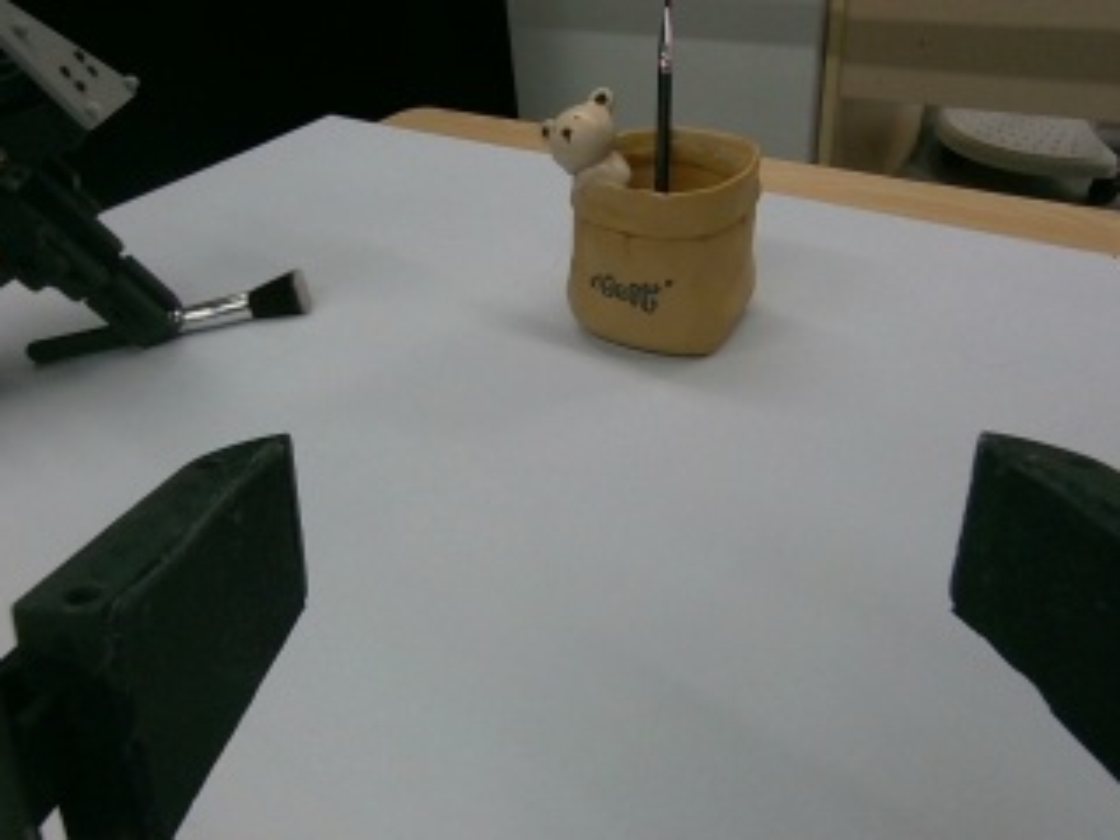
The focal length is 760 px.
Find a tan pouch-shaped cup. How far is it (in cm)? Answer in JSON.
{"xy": [659, 288], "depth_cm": 31.2}
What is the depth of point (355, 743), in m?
0.212
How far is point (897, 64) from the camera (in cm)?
134.9
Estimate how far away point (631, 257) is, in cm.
30.9
